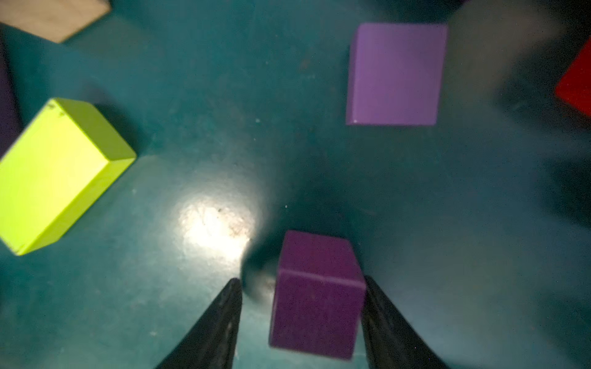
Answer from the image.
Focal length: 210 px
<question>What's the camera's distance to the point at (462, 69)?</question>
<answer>8.3 centimetres</answer>
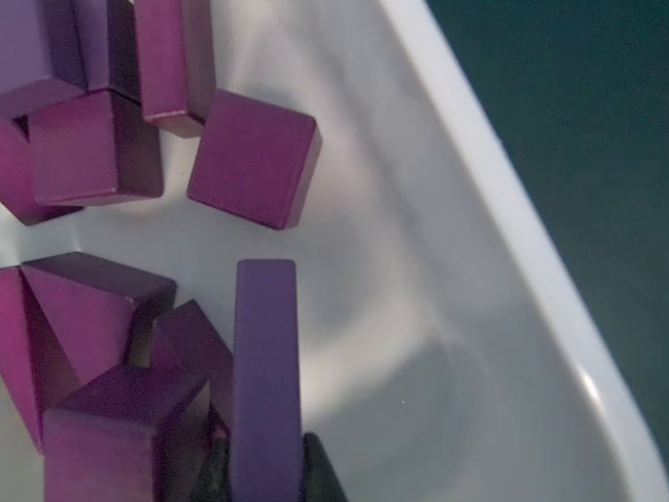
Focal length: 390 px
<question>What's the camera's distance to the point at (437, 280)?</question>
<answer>12.1 centimetres</answer>
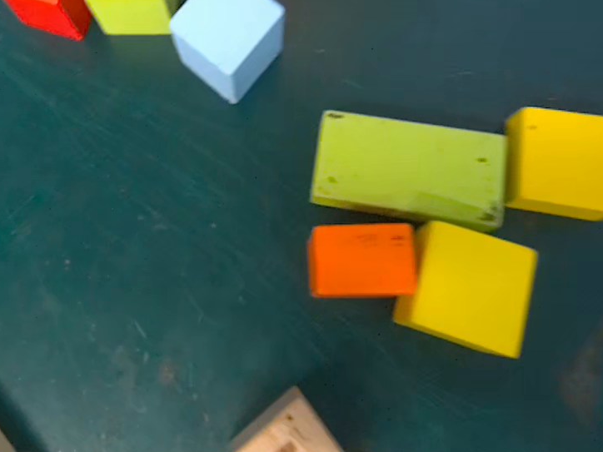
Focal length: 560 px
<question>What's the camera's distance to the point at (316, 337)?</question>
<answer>20.8 centimetres</answer>
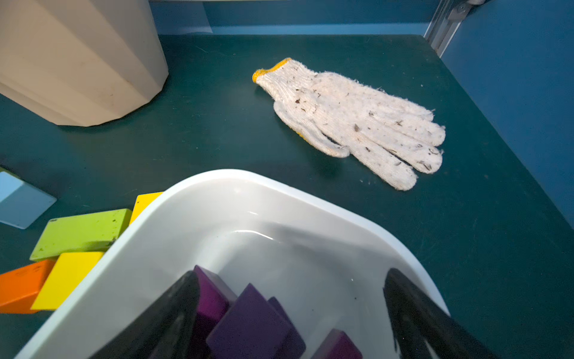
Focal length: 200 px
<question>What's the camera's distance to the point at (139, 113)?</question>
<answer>25.5 centimetres</answer>
